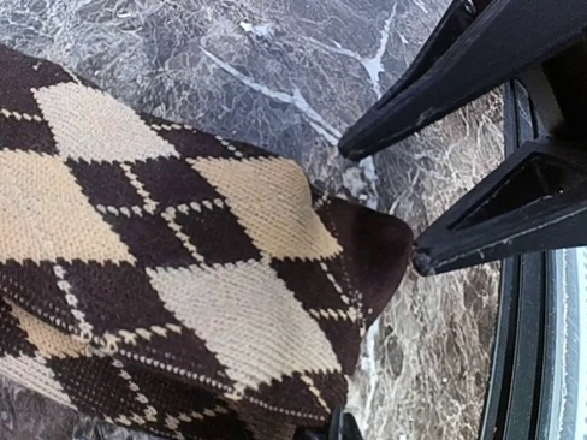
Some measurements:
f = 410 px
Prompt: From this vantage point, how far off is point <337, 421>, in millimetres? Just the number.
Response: 82

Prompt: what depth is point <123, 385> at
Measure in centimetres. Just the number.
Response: 8.4

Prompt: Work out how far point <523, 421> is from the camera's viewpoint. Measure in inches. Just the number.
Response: 6.4

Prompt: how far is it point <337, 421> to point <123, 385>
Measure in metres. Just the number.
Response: 0.049

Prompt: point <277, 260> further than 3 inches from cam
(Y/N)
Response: Y.

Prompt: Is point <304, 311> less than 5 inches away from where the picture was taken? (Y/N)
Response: Y.

